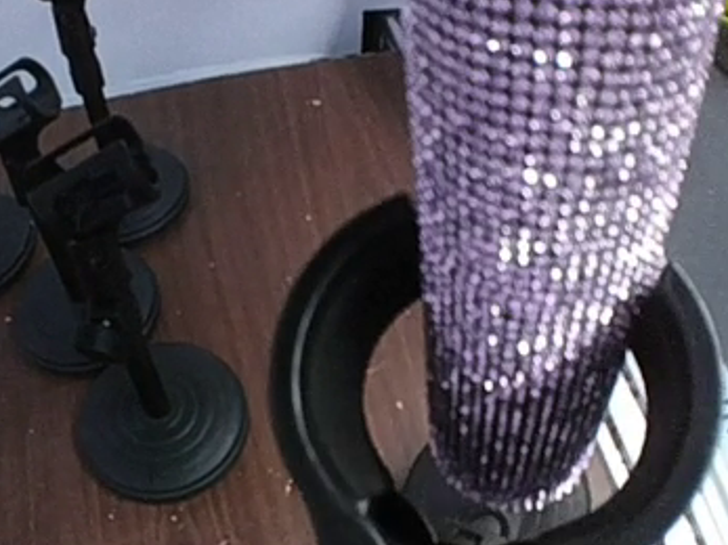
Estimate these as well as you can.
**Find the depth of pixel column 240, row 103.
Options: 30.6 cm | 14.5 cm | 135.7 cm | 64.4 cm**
64.4 cm

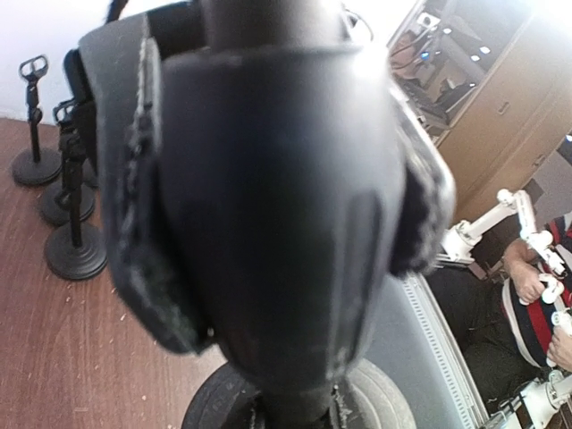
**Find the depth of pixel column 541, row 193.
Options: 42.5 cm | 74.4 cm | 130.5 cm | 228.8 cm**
228.8 cm

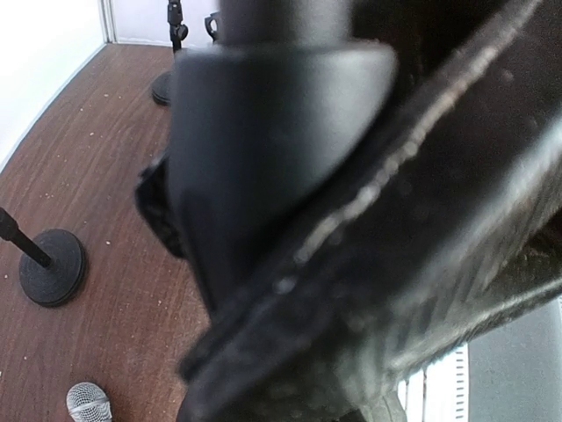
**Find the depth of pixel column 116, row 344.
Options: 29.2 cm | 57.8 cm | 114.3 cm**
29.2 cm

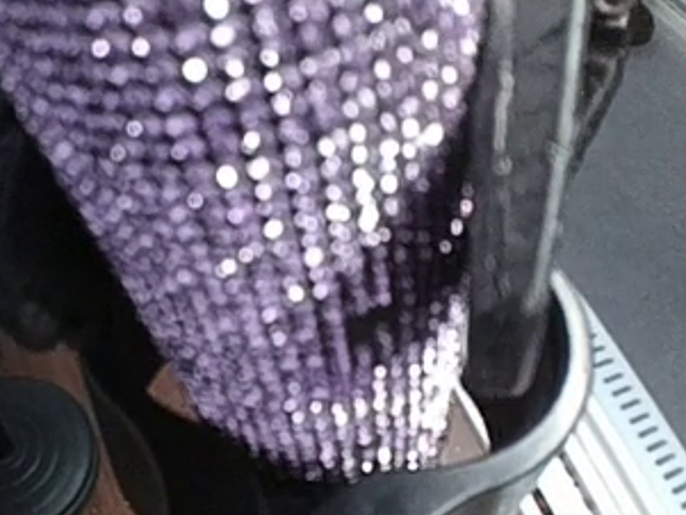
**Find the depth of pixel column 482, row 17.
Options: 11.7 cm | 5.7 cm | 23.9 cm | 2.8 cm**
5.7 cm

